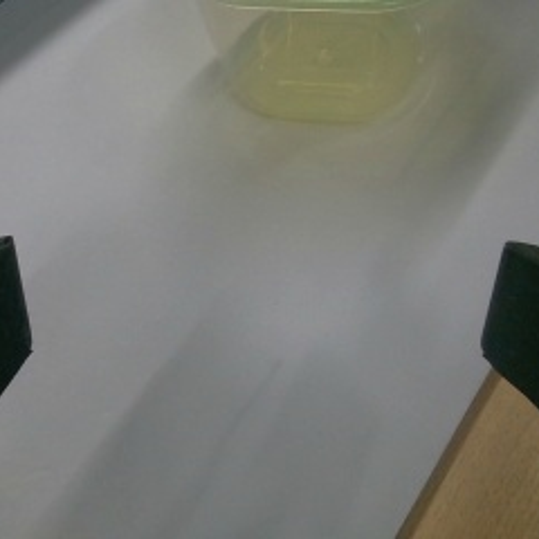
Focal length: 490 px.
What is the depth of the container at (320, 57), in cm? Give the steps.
Real size ≈ 7.5 cm
Edge pixels: (221, 60), (421, 60)
Apparent size = 421 − 221 = 200 px
Depth = focal length × real size ÷ apparent size = 490 × 7.5 ÷ 200 = 18.4 cm
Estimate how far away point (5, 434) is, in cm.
13.1
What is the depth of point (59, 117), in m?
0.19
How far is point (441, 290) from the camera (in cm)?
13.7
